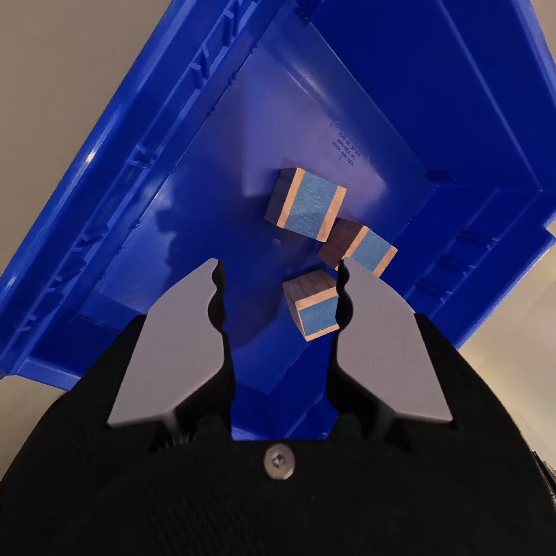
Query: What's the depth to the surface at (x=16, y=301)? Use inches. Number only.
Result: 4.2
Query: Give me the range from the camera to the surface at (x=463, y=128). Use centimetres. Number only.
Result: 16.8
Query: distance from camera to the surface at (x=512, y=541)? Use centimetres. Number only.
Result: 4.3
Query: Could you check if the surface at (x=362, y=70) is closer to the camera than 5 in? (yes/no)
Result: no
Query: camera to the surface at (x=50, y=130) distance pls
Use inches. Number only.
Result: 6.4
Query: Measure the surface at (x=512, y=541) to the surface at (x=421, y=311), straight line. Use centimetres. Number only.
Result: 16.7
